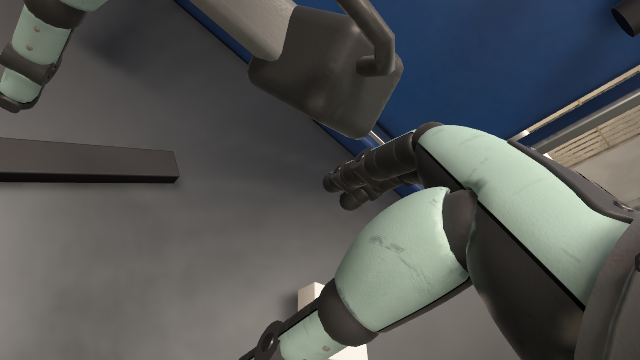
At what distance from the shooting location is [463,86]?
678mm

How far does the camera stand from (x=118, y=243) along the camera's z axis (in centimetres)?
33.0

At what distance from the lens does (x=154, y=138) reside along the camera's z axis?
1.370 feet

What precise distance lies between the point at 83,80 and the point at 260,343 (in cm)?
41.0

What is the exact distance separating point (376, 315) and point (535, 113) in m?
0.760

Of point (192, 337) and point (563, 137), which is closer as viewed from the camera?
point (192, 337)

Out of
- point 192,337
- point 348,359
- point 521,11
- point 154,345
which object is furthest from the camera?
point 521,11

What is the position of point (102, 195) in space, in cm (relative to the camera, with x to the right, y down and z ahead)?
(-21.5, 1.5, 34.2)

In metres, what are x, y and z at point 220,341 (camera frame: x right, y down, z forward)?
(-0.101, 0.163, 0.350)

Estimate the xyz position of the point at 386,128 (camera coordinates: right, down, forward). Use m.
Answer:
(0.147, -0.114, 0.766)

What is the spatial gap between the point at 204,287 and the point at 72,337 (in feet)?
0.392

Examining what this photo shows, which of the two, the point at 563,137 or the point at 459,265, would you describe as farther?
the point at 563,137

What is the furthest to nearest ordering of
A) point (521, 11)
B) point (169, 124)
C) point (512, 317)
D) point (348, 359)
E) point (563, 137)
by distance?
point (563, 137) → point (521, 11) → point (169, 124) → point (348, 359) → point (512, 317)

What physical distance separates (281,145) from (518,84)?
18.39 inches

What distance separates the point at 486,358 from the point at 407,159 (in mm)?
747

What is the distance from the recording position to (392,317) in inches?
3.23

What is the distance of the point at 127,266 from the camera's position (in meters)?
0.325

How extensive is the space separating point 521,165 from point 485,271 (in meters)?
0.025

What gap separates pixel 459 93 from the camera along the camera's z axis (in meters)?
0.689

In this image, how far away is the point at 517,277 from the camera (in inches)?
2.25

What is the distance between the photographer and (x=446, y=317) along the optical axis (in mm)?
673

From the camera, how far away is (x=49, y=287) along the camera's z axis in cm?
27.8

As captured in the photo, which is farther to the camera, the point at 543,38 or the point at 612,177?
the point at 612,177
